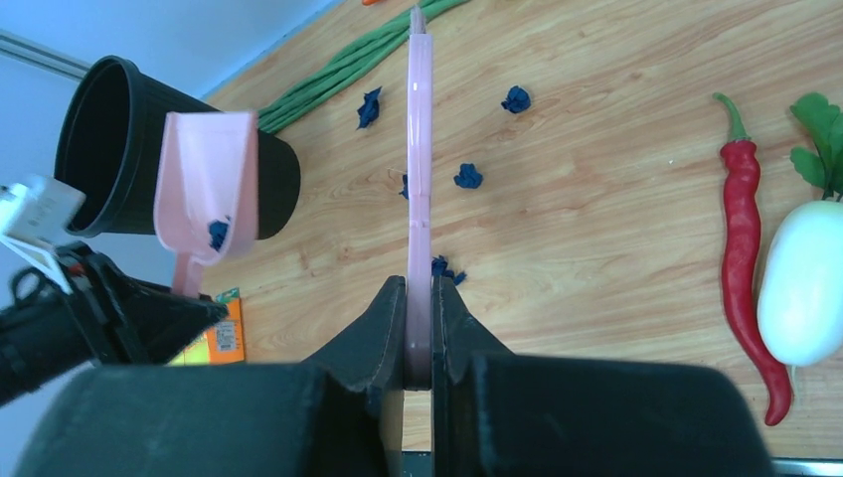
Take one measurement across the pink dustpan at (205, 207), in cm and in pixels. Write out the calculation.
True size ~ 13.5 cm
Endpoints: (205, 113), (205, 266)
Size in the image = 266 - 113 = 153 px
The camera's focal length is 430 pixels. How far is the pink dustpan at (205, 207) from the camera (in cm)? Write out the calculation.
Depth = focal length * true size / size in the image = 430 * 13.5 / 153 = 37.9 cm
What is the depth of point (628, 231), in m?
0.430
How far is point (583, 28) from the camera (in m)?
0.482
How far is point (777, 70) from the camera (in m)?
0.378
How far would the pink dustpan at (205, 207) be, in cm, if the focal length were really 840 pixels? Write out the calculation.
Depth = focal length * true size / size in the image = 840 * 13.5 / 153 = 74.1 cm
